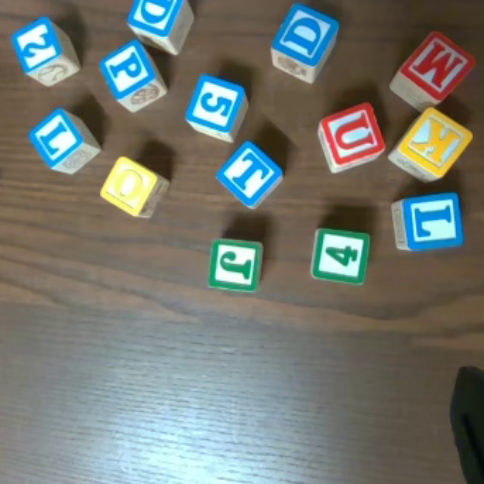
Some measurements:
**Question:** Which should a helper touch first if told to work through the objects from right to left in this photo, the green-lettered block near (237, 254) or the wooden cube near (133, 189)?
**Answer:** the green-lettered block

**Question:** Panning which way, left or right, would carry the wooden cube near (133, 189) out of view before it ever reaches the centre?
**Answer:** right

**Question:** If you reflected this image in a mirror held along its bottom edge, would the reflection show the yellow cube near (431, 147) to the left or right of the green-lettered block near (237, 254)?
**Answer:** right

**Question:** A vertical line starts at the photo's centre and slides sideways. To cross the yellow cube near (431, 147) before reaching a side edge, which way should it slide, right or left?
**Answer:** right

